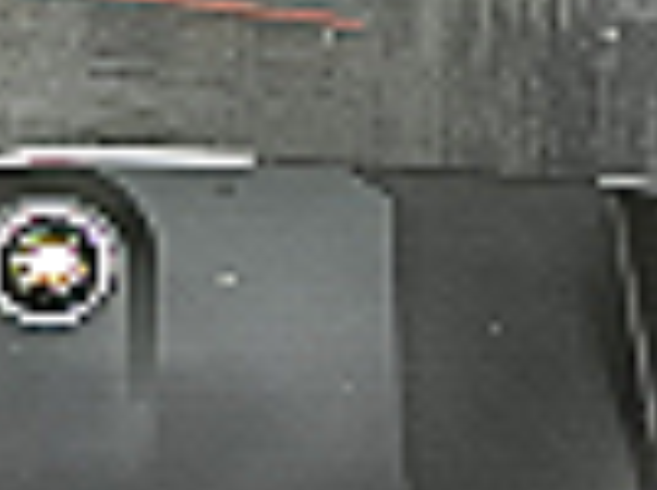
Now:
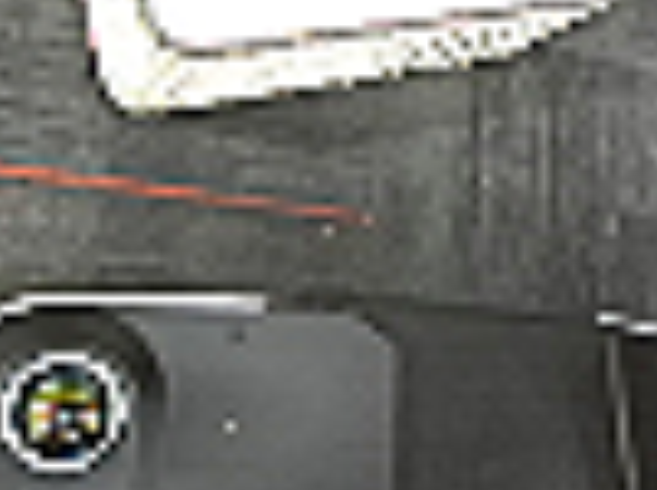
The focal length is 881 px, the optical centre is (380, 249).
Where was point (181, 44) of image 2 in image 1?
out of view
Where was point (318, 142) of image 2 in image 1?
out of view
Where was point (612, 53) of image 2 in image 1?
out of view
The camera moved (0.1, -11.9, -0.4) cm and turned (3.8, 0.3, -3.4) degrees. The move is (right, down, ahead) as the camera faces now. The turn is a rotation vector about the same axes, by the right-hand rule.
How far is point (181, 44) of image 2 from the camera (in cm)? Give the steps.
Match in image 1: out of view, so can't triangulate
Estimated depth ~ 55.4 cm
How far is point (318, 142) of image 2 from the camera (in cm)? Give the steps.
Match in image 1: out of view, so can't triangulate
Estimated depth ~ 77.3 cm
